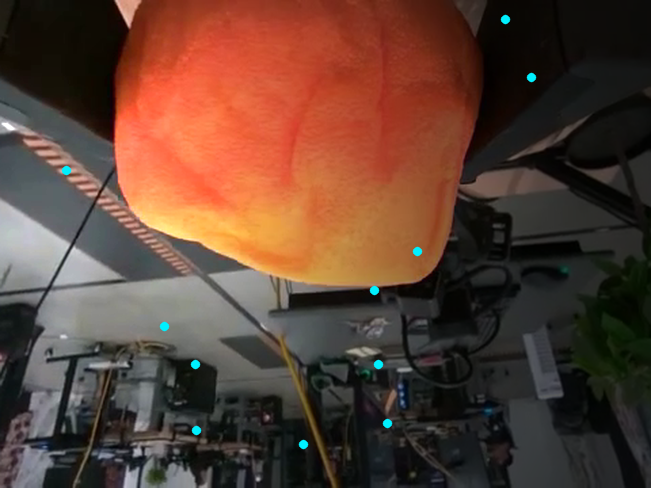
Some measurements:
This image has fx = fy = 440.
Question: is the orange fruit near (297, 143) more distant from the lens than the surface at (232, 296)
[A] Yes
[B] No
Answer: B

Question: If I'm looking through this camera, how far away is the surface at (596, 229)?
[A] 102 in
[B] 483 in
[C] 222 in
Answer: A

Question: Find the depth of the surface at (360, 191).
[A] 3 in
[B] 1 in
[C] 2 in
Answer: A

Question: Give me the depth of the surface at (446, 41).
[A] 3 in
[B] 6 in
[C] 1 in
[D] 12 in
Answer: A

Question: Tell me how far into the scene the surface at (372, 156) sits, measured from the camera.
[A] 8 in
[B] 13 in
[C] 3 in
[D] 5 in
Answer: C

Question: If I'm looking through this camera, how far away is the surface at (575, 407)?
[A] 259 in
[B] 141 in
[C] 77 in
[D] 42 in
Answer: B

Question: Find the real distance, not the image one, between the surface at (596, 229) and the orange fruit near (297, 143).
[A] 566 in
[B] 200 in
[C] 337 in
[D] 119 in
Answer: D

